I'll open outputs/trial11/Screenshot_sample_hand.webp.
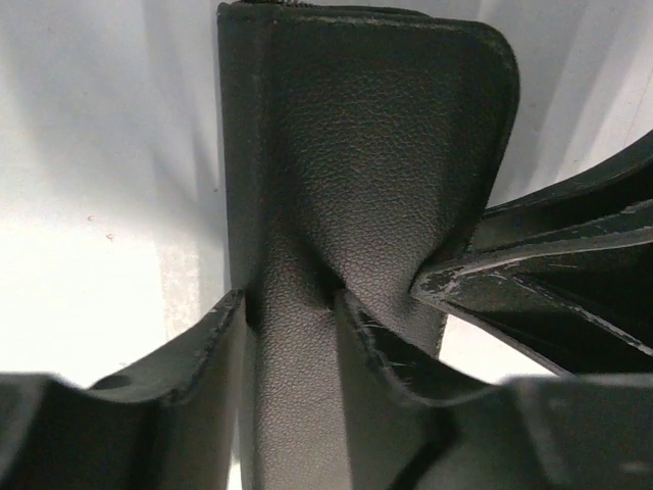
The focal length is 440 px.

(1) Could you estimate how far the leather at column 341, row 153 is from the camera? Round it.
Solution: Approximately 13 cm.
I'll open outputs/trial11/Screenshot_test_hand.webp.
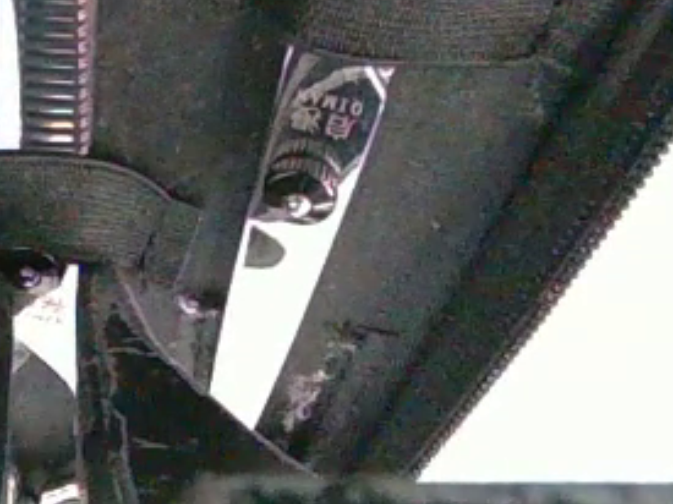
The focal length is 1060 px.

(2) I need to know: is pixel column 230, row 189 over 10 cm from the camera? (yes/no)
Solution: yes
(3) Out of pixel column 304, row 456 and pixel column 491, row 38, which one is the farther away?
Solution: I'd go with pixel column 304, row 456.
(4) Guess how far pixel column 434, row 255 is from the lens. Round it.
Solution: Its depth is about 14 cm.
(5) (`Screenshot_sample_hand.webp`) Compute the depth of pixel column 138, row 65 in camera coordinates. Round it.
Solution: The camera is 11 cm from pixel column 138, row 65.
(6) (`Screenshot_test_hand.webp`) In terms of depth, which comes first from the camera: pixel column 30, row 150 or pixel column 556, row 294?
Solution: Pixel column 30, row 150 sits closer.
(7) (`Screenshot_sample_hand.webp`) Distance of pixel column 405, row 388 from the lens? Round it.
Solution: The depth is 7 cm.
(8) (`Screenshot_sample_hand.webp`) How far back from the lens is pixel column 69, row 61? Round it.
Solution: 11 cm.
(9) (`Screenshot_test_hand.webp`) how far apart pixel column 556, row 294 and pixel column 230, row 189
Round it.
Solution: I get 4 cm.
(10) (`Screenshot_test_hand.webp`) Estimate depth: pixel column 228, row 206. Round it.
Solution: About 13 cm from the camera.
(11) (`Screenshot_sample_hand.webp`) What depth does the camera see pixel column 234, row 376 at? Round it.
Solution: Close to 12 cm.
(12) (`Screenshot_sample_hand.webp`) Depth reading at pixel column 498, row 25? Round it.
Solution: Roughly 16 cm.
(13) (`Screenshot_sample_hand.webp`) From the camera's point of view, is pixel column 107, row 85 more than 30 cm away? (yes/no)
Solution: no
